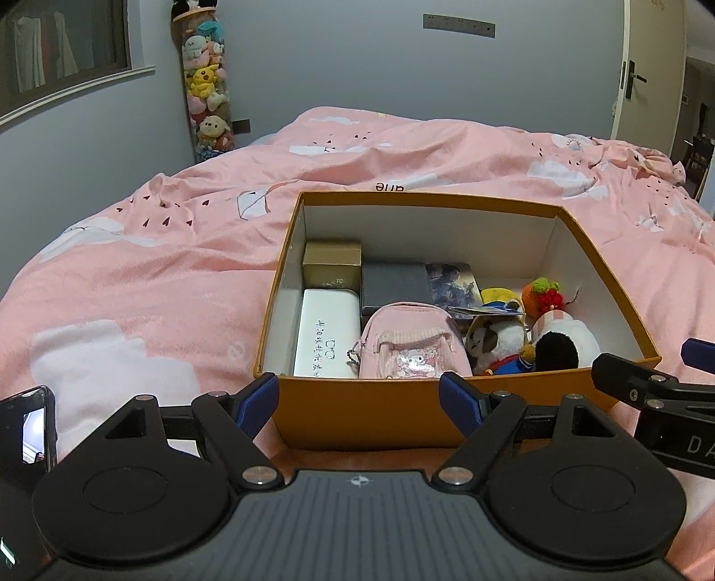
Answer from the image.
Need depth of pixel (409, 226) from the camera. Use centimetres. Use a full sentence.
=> The camera sees pixel (409, 226) at a depth of 35 centimetres.
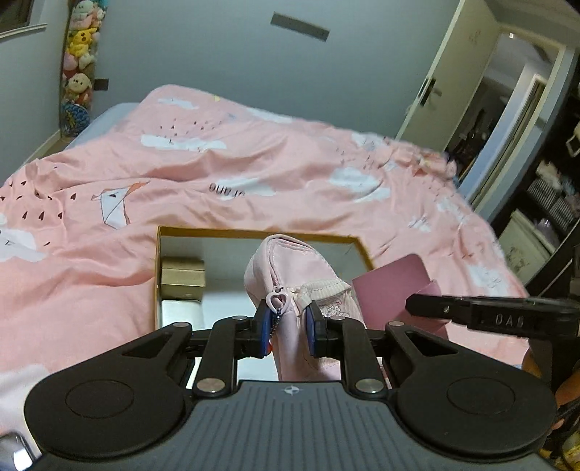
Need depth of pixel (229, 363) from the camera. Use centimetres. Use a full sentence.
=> The camera sees pixel (229, 363) at a depth of 7 centimetres.
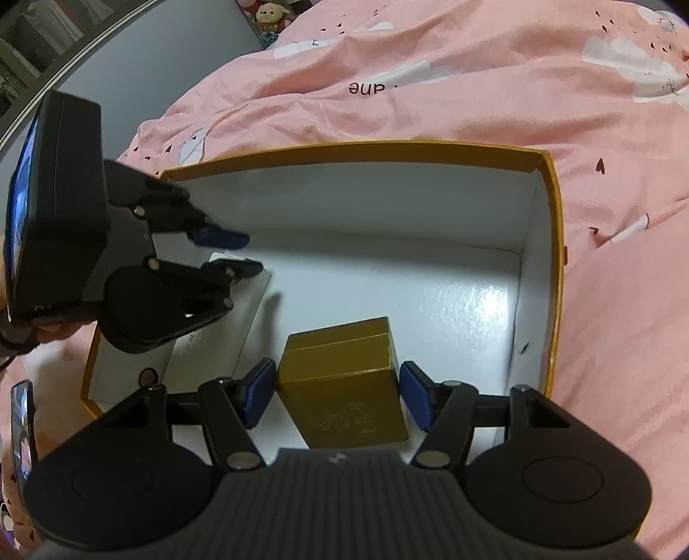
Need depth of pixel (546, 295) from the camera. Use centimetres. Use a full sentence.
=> The camera sees pixel (546, 295) at a depth of 13 centimetres.
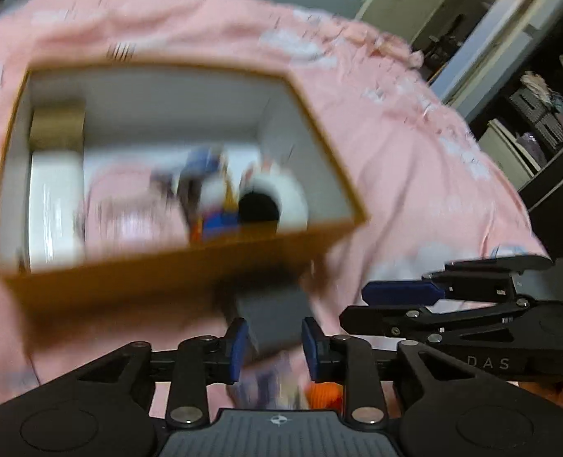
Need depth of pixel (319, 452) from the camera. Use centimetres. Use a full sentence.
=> The camera sees pixel (319, 452) at a depth of 5 centimetres.
